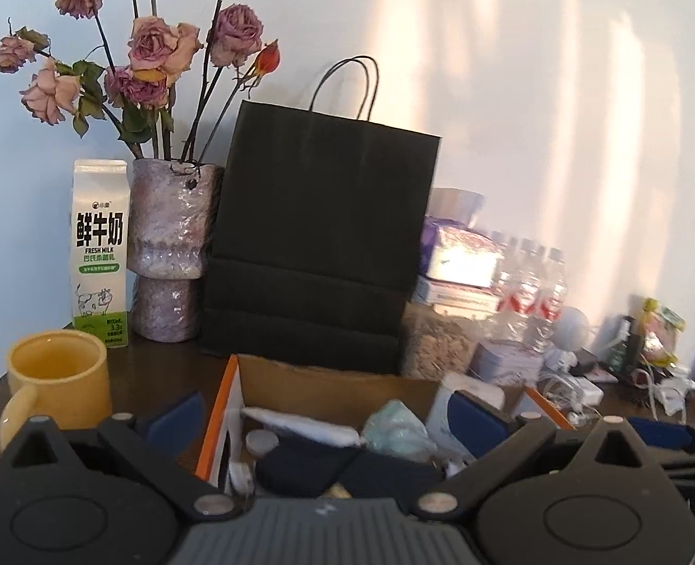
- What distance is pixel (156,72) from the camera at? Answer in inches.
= 12.3
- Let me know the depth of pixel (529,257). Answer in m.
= 0.612
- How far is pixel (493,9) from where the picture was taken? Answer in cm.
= 51.3
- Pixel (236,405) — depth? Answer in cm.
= 31.4
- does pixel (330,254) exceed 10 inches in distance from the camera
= yes
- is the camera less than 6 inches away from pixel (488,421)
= yes
